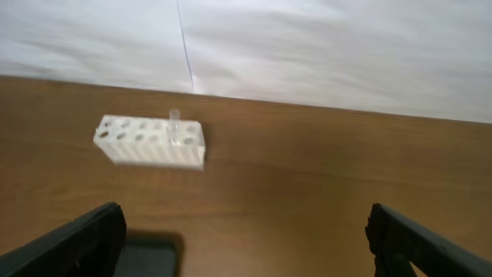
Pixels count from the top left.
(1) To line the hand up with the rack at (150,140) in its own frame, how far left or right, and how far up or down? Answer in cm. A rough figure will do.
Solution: To line the gripper up with the rack at (150,140) in its own frame, it should move 17 centimetres to the left and 13 centimetres down.
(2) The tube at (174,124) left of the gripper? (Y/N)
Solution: Y.
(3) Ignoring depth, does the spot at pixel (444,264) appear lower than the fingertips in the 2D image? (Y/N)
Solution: Y.
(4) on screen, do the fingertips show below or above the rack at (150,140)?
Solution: In the picture, the fingertips are below the rack at (150,140).
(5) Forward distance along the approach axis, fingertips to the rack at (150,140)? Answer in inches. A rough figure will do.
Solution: It's 12 inches.
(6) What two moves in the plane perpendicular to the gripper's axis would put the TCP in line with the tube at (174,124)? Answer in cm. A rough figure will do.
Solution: It's 13 centimetres to the left and 11 centimetres down.
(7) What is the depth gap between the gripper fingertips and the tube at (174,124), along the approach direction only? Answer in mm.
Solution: Approx. 328 millimetres.
